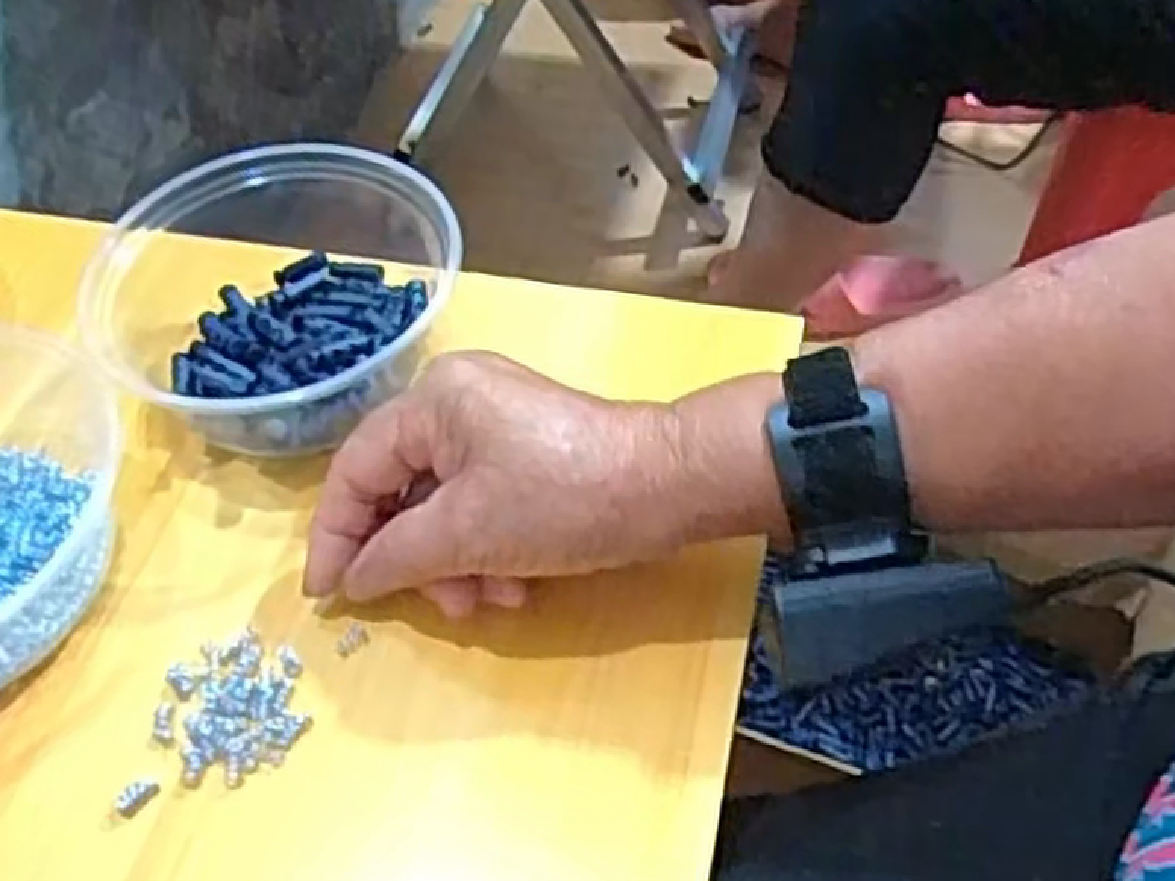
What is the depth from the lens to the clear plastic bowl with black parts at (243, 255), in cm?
46.3
